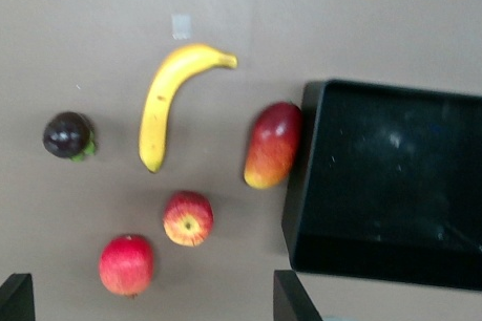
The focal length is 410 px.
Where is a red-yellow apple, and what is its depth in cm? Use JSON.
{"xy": [126, 261], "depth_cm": 53.9}
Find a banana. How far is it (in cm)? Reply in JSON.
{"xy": [189, 60], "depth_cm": 51.7}
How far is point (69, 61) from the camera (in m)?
0.552
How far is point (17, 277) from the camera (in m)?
0.147
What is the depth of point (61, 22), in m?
0.542
